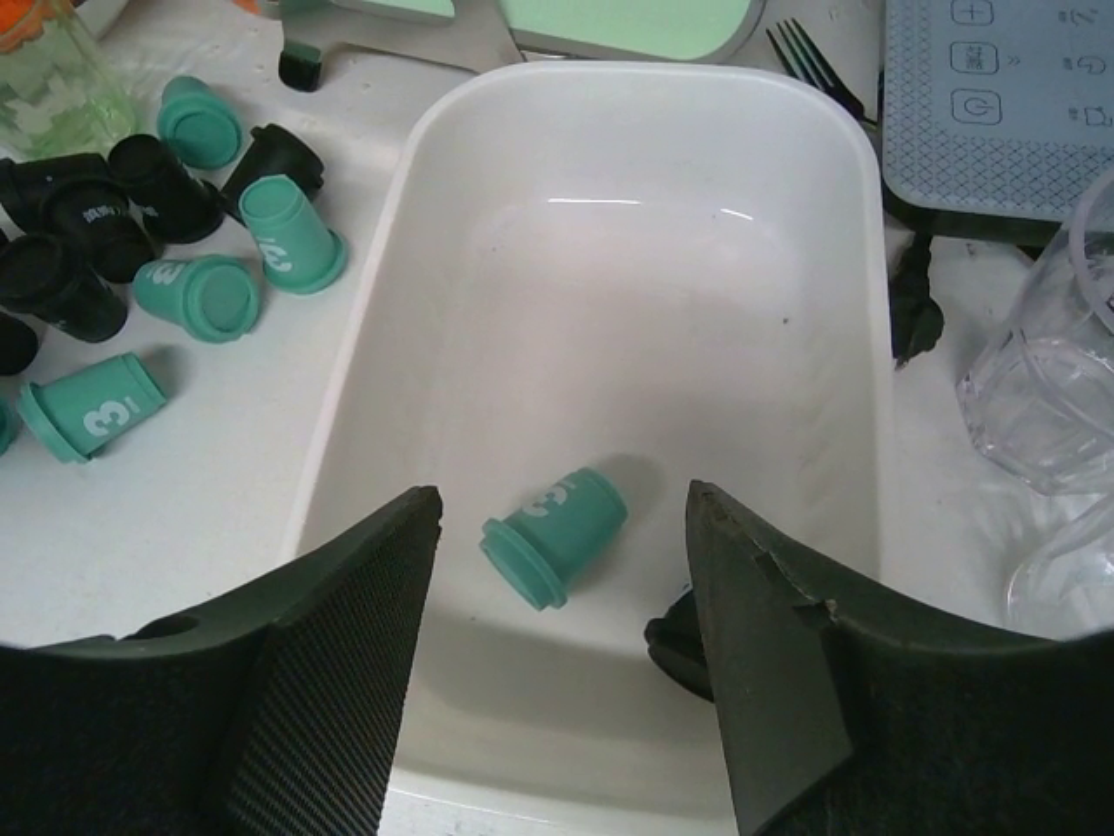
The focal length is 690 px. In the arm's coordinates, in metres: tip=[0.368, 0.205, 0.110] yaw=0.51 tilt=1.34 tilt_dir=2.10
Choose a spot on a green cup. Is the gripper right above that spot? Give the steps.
Green cup: pixel (82, 410)
Going straight down, the gripper lands at: (569, 583)
Gap right in the picture ≈ -0.183 m
Gap up in the picture ≈ 0.068 m
Picture right, in the arm's axes = (cos(yaw), sin(yaw)) = (cos(0.51), sin(0.51)) = (0.873, 0.488)
Picture up, in the arm's axes = (-sin(yaw), cos(yaw)) = (-0.488, 0.873)
Move = gap right * picture right + gap up * picture up = -0.183 * (0.873, 0.488) + 0.068 * (-0.488, 0.873) = (-0.193, -0.030) m
New position = tip + move = (0.368, 0.205) + (-0.193, -0.030) = (0.175, 0.175) m
Length of the move = sqrt((-0.193)^2 + (-0.030)^2) = 0.195 m
Lined up (within 0.02 m)? 0.195 >= 0.02, so no
